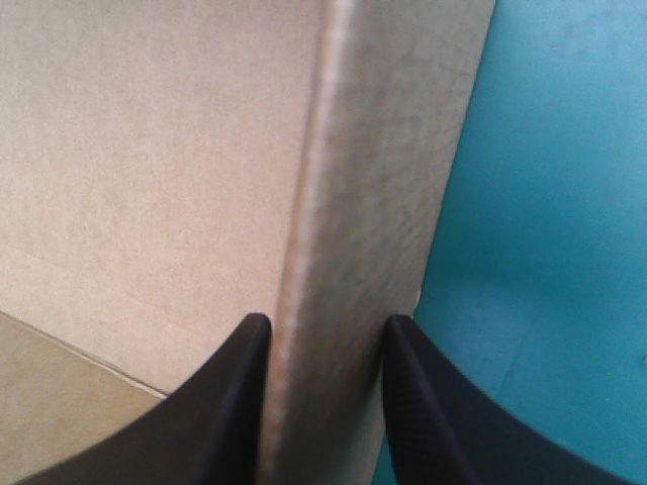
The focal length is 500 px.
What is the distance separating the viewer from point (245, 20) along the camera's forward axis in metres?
0.172

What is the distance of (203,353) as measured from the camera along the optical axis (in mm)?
212

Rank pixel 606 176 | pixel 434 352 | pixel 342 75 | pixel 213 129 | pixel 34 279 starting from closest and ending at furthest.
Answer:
pixel 342 75, pixel 434 352, pixel 606 176, pixel 213 129, pixel 34 279

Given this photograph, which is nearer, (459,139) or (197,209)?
(459,139)

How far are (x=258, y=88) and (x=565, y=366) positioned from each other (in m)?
0.136

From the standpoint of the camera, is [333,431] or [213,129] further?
[213,129]

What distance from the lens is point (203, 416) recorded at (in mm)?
75

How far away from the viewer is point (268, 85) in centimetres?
17.6

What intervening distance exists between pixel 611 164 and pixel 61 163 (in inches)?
8.59

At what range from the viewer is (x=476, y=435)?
0.236ft

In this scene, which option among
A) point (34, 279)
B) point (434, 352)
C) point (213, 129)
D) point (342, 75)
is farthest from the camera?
point (34, 279)

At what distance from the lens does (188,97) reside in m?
0.192

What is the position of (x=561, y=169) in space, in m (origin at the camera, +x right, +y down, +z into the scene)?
(0.068, -0.014, 0.143)

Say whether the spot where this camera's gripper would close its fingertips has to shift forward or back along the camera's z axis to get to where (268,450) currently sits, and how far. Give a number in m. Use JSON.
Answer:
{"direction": "back", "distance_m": 0.037}

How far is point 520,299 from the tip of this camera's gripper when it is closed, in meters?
0.069

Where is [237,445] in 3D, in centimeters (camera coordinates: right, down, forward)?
(-1.4, 3.7, 8.2)

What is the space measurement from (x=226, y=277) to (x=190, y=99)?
0.071m

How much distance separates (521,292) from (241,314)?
4.12 inches

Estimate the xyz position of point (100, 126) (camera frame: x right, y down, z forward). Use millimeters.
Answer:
(-95, -39, 215)

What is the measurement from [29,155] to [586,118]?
0.231 m

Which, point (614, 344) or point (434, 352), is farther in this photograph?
point (614, 344)

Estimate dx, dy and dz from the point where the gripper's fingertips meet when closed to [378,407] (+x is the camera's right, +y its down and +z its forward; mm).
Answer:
(15, 23, 24)

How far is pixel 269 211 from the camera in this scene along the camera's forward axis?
18.6 centimetres

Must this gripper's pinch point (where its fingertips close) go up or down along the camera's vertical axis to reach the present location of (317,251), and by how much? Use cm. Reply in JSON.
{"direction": "up", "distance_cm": 2.7}

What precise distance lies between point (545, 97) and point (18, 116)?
0.222 meters

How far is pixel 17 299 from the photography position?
259 millimetres

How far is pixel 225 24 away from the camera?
177mm
